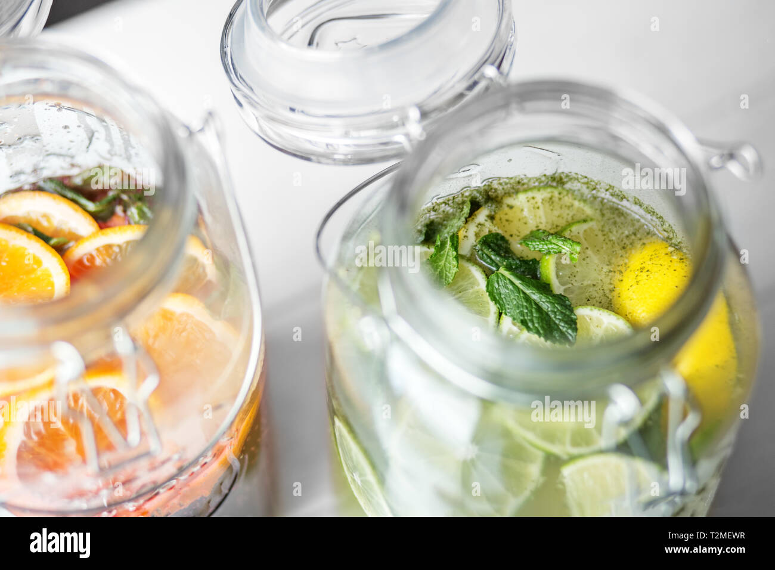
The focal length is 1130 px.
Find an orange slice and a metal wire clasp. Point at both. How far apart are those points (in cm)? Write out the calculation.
Orange slice: at (123, 245), depth ≈ 41.7 cm
Metal wire clasp: at (98, 412), depth ≈ 38.1 cm
Gap across the image ≈ 5.7 cm
Depth gap = 41.7 − 38.1 = 3.6 cm
Distance = √(gap across the image² + depth gap²) = √(5.7² + 3.6²) = 6.7 cm
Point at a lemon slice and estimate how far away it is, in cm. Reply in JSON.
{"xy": [703, 347], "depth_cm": 36.5}
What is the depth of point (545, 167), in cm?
42.2
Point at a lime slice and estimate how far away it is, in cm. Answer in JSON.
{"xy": [462, 467], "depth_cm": 36.1}
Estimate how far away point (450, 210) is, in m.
0.42
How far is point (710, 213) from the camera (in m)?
0.33
